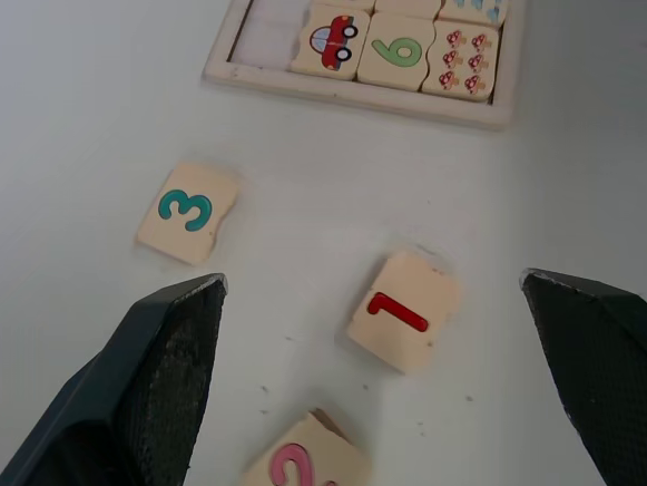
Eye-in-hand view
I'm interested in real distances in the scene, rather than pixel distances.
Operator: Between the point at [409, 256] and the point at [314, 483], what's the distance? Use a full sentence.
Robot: A string stretched from the point at [409, 256] to the point at [314, 483] would measure 7.8 cm.
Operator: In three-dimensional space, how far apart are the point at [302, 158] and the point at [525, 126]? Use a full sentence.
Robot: The 3D distance between the point at [302, 158] and the point at [525, 126] comes to 8.9 cm.
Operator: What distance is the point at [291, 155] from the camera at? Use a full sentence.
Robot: The z-distance from the camera to the point at [291, 155] is 17.1 cm.
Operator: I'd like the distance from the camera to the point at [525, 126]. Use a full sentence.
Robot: The camera sees the point at [525, 126] at a depth of 17.0 cm.
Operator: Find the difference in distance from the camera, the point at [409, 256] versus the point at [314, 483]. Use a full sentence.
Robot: How much farther the point at [409, 256] is than the point at [314, 483] from the camera: 2.5 cm.
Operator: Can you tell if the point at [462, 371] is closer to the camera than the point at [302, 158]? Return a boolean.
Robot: true
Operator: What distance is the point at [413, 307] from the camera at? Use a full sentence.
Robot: The distance between the lens and the point at [413, 307] is 14.9 cm.
